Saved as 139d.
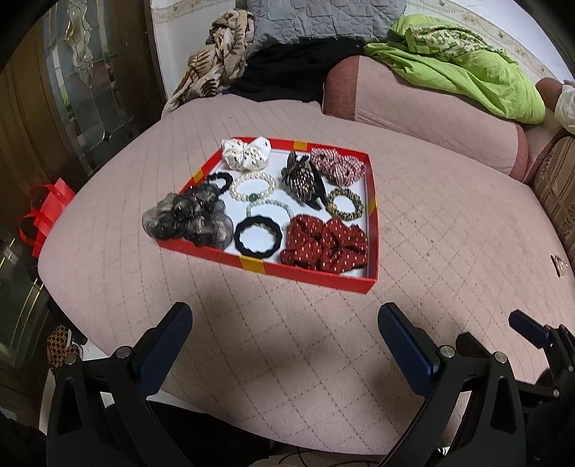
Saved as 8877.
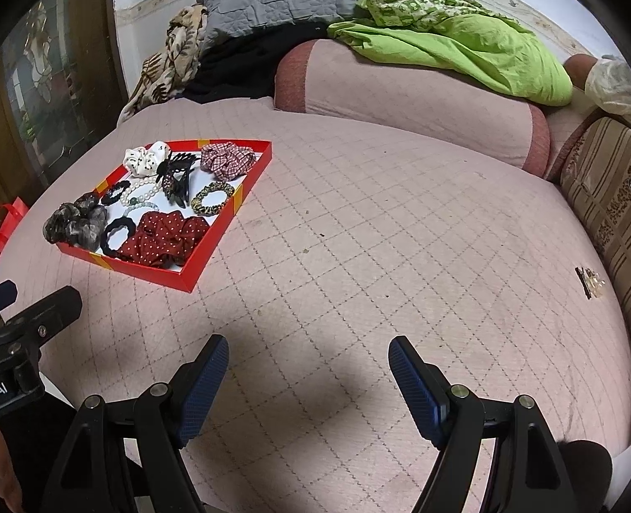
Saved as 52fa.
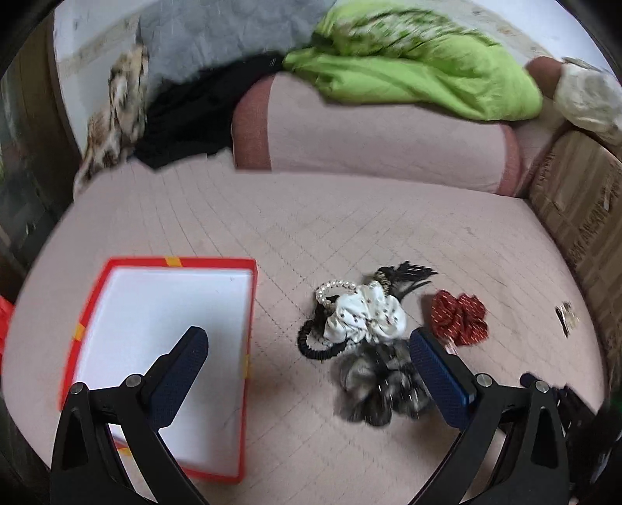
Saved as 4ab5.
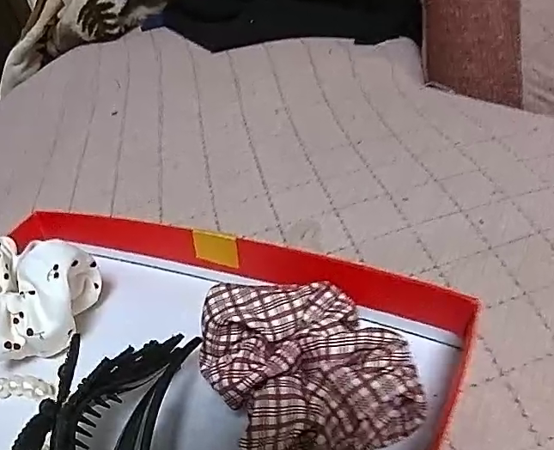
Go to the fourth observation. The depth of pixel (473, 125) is 377 mm.
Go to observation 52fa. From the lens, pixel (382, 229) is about 383 mm away.
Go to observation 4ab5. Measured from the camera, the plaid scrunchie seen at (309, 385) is 167 mm away.
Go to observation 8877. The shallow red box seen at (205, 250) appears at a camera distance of 228 mm.
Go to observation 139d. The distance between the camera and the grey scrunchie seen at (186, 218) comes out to 214 mm.
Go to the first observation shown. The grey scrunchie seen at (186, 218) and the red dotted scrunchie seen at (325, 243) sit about 149 mm from each other.
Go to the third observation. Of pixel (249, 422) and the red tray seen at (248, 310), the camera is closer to pixel (249, 422).
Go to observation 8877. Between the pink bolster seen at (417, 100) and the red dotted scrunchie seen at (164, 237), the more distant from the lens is the pink bolster.
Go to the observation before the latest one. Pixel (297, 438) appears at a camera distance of 191 mm.
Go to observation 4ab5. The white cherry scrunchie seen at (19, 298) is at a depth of 221 mm.
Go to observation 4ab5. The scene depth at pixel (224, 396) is 175 mm.
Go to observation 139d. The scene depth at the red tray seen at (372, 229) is 256 mm.
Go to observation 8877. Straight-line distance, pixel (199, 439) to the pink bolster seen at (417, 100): 708 mm.
